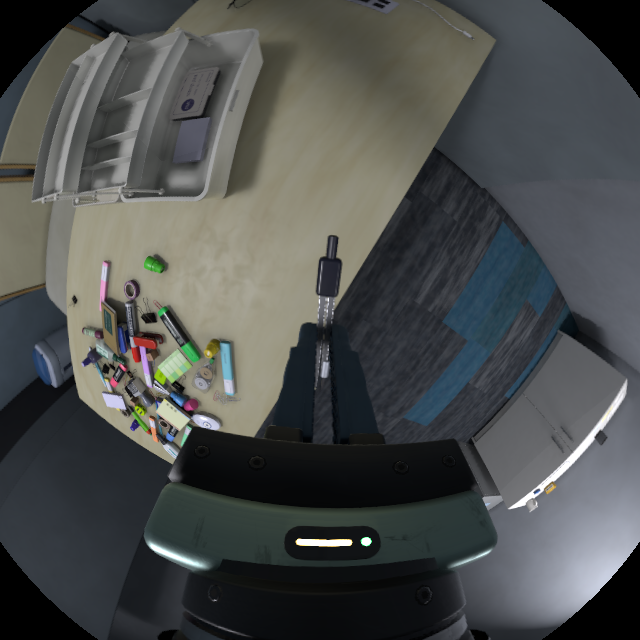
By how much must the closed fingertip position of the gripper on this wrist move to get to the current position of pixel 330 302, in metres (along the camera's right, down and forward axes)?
(0.004, -0.021, -0.017)

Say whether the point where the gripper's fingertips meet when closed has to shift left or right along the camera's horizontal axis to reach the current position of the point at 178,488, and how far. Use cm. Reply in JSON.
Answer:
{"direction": "left", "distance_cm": 3.5}

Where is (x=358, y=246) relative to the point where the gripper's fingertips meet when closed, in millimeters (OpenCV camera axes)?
(54, -118, 163)

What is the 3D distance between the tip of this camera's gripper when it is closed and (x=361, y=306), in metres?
1.01

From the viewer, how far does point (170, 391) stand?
1.428ft

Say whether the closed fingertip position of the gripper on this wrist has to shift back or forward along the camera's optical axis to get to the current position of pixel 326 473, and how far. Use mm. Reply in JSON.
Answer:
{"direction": "back", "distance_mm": 119}

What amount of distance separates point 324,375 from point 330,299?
59 millimetres

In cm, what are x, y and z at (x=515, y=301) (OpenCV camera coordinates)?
(124.0, -11.7, 112.3)

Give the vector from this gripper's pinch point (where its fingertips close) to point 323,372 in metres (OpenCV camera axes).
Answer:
(0.000, 0.029, 0.004)

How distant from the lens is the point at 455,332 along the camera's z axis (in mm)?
1204

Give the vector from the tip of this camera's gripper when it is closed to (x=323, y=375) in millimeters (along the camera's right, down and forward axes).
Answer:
(0, 32, 5)

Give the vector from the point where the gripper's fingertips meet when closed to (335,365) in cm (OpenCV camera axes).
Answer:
(0.5, 1.3, -5.2)

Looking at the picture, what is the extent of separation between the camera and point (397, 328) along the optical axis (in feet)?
3.93

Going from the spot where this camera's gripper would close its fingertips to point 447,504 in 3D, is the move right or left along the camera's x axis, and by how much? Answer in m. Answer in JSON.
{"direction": "right", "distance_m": 0.028}

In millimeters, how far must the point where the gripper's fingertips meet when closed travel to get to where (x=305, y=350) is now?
44

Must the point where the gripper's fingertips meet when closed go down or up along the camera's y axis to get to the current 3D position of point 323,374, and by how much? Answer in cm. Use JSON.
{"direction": "down", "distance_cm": 3.1}

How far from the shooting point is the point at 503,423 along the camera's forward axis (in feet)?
4.43

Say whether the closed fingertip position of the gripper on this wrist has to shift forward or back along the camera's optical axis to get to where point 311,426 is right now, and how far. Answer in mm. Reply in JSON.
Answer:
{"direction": "back", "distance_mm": 91}
